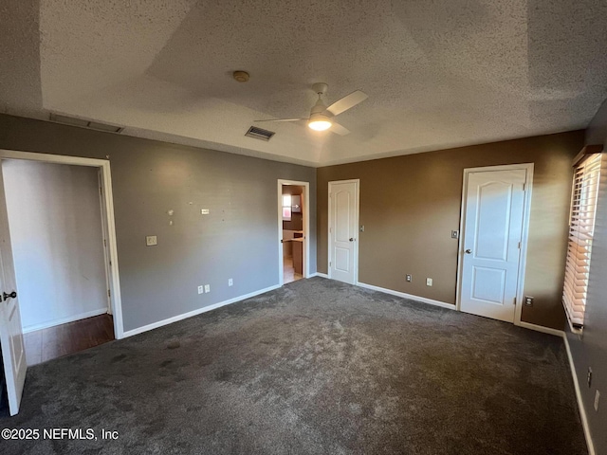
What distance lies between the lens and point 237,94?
2615mm

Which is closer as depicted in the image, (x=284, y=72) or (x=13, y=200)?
(x=284, y=72)

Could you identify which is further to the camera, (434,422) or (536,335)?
(536,335)

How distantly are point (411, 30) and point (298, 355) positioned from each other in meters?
3.06

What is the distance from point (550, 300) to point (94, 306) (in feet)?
21.3

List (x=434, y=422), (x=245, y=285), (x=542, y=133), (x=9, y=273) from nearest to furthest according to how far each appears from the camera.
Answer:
(x=434, y=422), (x=9, y=273), (x=542, y=133), (x=245, y=285)

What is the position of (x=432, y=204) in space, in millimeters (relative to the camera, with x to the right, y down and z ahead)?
(2117, -380, 4082)

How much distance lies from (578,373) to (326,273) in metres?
4.00

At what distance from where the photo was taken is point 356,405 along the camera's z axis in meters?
2.07

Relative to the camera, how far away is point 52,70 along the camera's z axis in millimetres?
1915

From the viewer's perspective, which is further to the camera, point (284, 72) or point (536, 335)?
point (536, 335)

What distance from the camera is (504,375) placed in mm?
2424

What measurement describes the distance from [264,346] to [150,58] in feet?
9.89

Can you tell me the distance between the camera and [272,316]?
3779 mm

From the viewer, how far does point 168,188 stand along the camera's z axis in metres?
3.47

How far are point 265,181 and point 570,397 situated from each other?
15.0 feet

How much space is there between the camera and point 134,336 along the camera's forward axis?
3.20 m

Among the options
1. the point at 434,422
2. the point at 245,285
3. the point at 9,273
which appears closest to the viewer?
the point at 434,422

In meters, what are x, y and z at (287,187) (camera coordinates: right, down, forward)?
(-0.52, -1.35, 8.34)

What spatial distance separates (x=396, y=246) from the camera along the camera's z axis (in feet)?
14.9

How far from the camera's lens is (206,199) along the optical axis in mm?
3881

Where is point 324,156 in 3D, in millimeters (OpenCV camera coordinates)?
(424, -1404, 4961)

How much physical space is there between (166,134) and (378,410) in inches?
144
